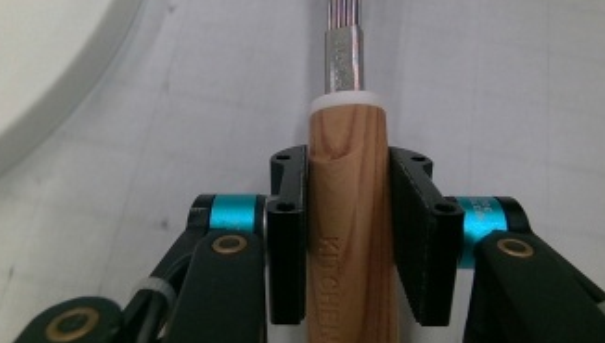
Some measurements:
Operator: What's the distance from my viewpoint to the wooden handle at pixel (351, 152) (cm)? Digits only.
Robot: 8.6
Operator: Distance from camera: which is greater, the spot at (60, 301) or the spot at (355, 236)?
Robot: spot at (60, 301)
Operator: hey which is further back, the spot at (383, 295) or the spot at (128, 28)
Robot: spot at (128, 28)
